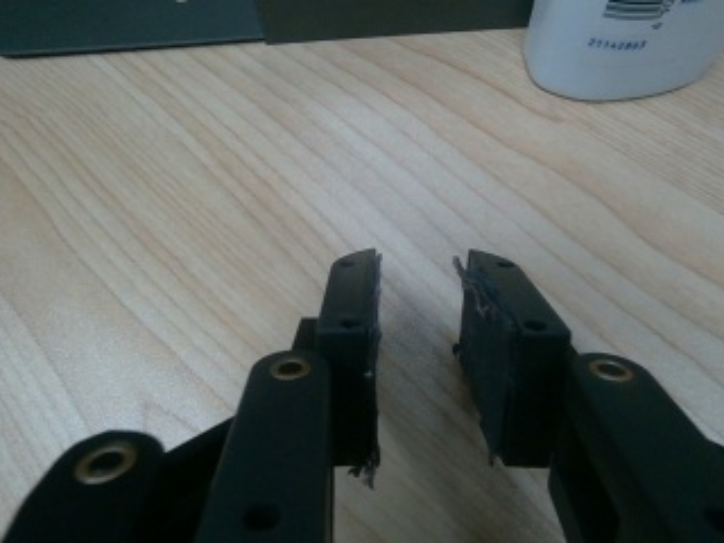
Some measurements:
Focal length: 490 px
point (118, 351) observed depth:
0.12 metres
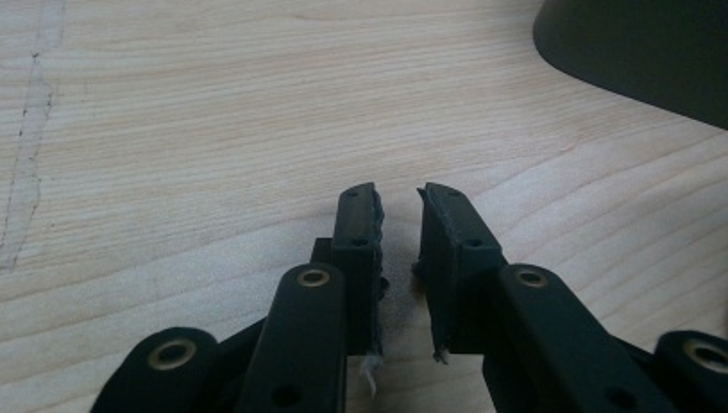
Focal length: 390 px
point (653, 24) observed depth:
0.12 metres
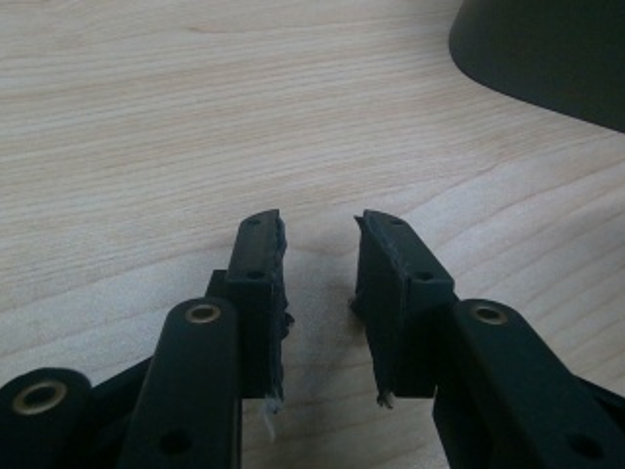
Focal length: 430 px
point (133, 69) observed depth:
0.15 metres
